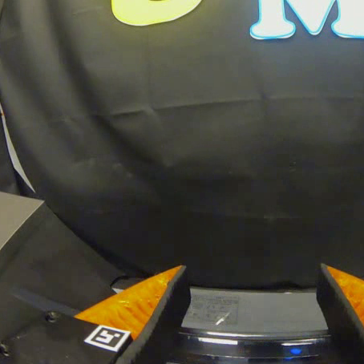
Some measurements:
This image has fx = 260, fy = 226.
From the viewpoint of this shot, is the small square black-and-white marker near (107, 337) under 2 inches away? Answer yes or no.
No.
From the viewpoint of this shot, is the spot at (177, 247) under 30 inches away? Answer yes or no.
No.
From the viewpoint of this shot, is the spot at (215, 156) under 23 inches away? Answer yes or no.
No.
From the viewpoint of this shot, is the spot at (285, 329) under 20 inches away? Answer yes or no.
Yes.
